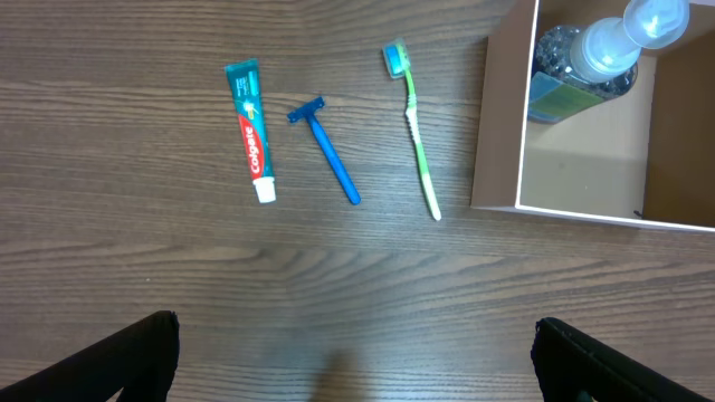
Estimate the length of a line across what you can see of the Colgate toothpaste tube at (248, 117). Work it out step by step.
Real size ≈ 14.5 cm
Edges: (241, 63), (261, 202)
Apparent size = sqrt((261 - 241)^2 + (202 - 63)^2) = 140 px
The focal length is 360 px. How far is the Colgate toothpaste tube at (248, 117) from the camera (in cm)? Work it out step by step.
Distance from the camera = focal length * real size / apparent size = 360 * 14.5 / 140 = 37.3 cm
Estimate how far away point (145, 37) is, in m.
0.373
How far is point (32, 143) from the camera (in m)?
0.367
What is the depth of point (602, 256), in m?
0.378
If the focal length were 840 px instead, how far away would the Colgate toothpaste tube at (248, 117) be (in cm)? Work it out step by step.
Distance from the camera = focal length * real size / apparent size = 840 * 14.5 / 140 = 87.0 cm
